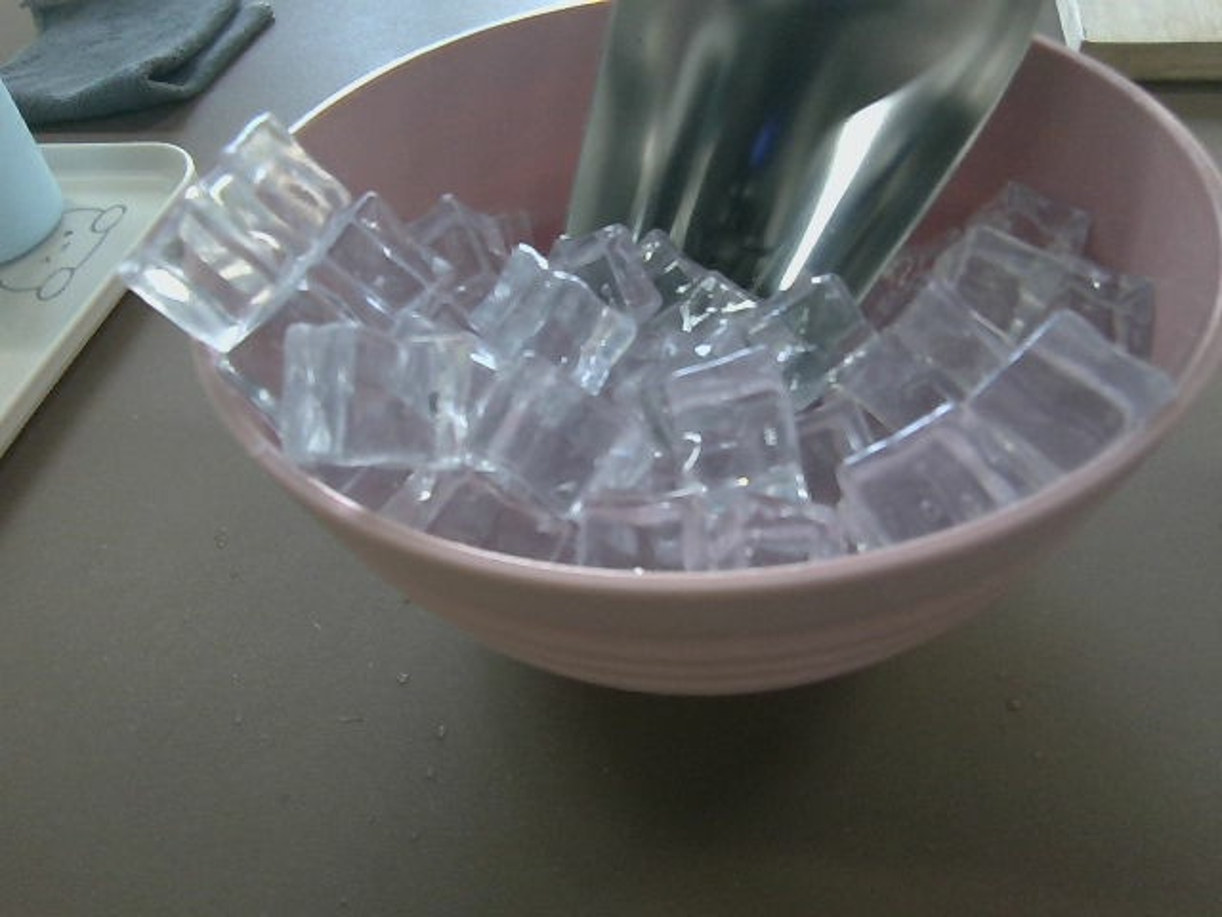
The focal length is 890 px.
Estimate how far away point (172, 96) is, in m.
0.427
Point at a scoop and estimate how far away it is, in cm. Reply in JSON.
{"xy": [787, 134], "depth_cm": 19.1}
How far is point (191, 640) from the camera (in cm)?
24.3
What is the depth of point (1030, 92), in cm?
19.7
